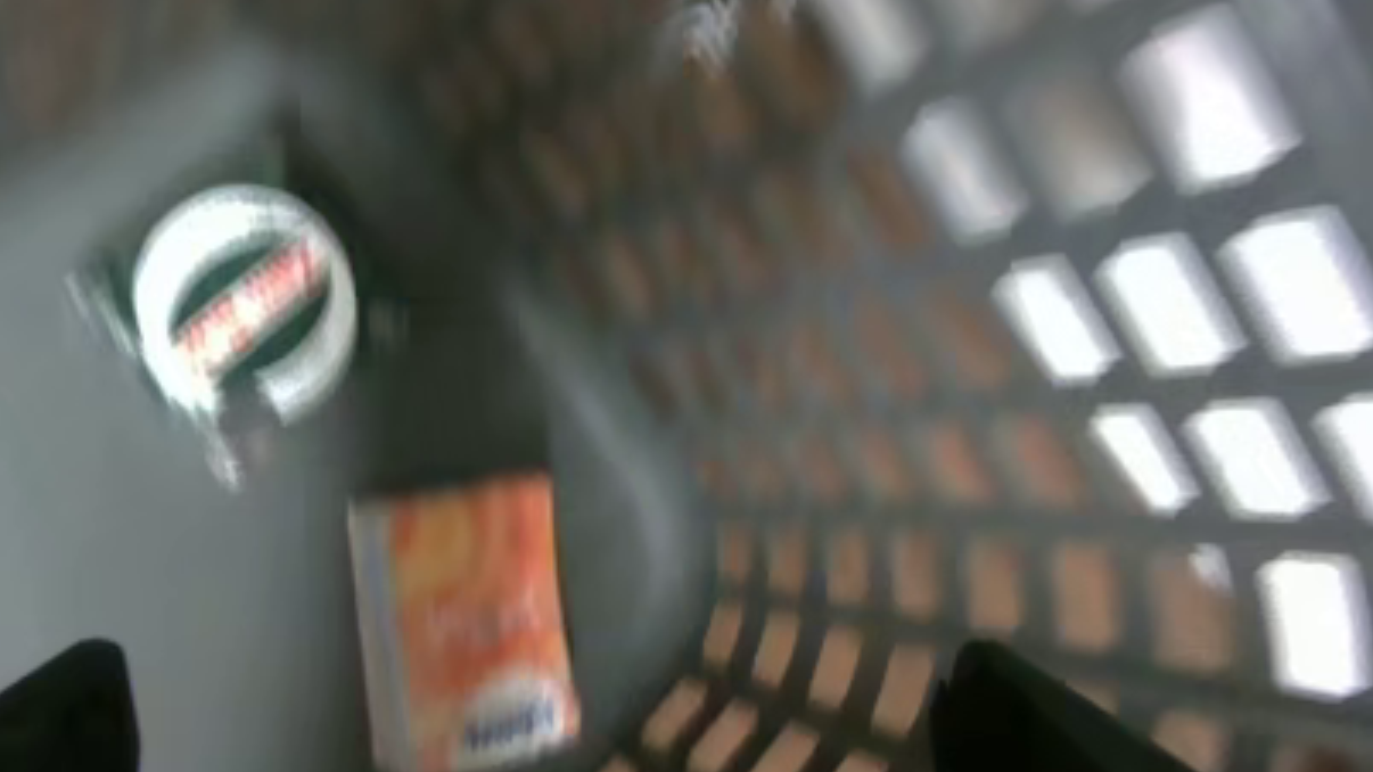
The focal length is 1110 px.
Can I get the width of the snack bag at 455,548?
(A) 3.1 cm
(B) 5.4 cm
(B) 5.4 cm
